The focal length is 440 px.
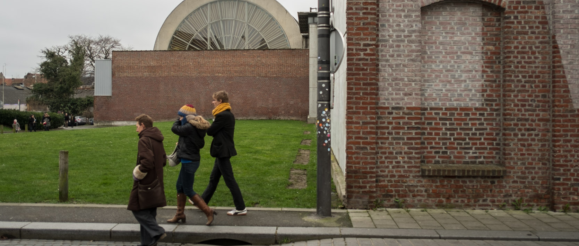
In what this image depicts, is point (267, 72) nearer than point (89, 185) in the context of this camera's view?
No

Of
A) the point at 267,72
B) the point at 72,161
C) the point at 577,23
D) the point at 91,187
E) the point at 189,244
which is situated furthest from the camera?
the point at 267,72

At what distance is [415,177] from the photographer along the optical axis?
6.61 meters

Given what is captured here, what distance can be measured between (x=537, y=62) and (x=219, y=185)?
6.05m

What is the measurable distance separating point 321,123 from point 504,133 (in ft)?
9.57

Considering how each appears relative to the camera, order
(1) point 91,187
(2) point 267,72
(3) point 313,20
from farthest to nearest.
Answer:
(2) point 267,72, (3) point 313,20, (1) point 91,187

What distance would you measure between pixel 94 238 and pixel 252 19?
38302mm

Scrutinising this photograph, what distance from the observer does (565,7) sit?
21.2ft

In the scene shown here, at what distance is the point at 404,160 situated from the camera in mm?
6600

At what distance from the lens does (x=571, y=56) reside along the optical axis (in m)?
6.48

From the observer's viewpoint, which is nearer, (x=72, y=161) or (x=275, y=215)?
(x=275, y=215)

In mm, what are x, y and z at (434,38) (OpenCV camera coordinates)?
(2261, -1321, 6799)

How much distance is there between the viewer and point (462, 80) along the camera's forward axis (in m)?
6.81

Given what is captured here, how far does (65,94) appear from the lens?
167 ft

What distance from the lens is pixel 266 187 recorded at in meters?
8.68

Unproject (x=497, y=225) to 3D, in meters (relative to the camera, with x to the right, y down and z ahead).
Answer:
(2.75, 1.35, 5.77)

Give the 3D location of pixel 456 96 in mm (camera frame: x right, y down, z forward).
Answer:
(2602, -422, 6788)

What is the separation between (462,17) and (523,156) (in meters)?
2.33

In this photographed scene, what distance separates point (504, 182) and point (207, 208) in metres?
4.43

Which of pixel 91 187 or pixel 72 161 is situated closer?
pixel 91 187

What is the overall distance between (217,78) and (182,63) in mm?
3499

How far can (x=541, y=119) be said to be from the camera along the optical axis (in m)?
6.63

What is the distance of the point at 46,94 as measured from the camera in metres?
50.3
